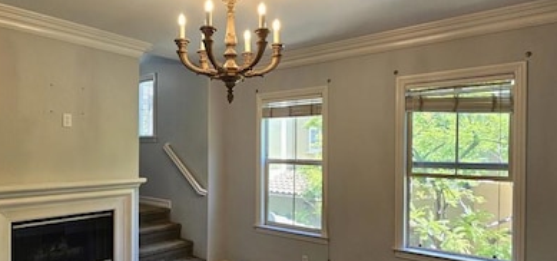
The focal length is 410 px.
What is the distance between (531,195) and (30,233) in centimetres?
369

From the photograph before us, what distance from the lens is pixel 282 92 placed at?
4.29m

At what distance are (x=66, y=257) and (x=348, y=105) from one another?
278 cm

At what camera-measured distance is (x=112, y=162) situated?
3534 mm

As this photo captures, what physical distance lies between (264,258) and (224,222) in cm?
67

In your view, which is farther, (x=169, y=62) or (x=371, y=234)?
(x=169, y=62)

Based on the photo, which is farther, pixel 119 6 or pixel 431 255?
pixel 431 255

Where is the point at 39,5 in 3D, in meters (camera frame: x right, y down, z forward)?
(-1.68, -0.88, 2.77)

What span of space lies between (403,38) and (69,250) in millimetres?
3282

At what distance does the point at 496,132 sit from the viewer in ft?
10.4

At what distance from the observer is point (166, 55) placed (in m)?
4.27

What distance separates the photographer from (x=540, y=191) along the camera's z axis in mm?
2967

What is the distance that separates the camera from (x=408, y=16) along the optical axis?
3.19 meters

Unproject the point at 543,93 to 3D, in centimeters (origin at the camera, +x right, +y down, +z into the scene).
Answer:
(180, -24, 297)

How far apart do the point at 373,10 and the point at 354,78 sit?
87 centimetres

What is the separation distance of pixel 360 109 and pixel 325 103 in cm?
36

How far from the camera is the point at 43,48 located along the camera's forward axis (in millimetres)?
3094

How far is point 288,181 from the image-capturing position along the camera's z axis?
4317 mm

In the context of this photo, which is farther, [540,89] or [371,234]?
[371,234]

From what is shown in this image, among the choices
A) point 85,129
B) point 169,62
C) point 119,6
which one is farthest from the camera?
point 169,62

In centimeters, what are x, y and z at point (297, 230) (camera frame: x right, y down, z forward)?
(18, 103, 418)

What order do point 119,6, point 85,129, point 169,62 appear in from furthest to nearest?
point 169,62 > point 85,129 > point 119,6

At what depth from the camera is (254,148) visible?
4477mm
